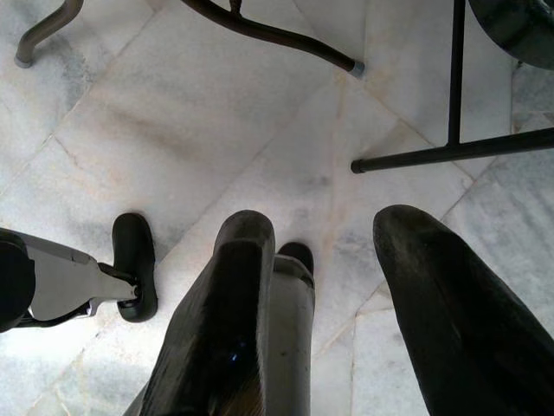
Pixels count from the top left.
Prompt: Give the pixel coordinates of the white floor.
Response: (173,130)

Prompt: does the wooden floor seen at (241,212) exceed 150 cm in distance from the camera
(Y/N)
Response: This photo doesn't show any wooden floor.

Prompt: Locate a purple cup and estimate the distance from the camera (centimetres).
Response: I can't find the purple cup in this picture.

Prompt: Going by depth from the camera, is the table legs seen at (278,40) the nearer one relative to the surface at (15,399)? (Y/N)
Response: Y

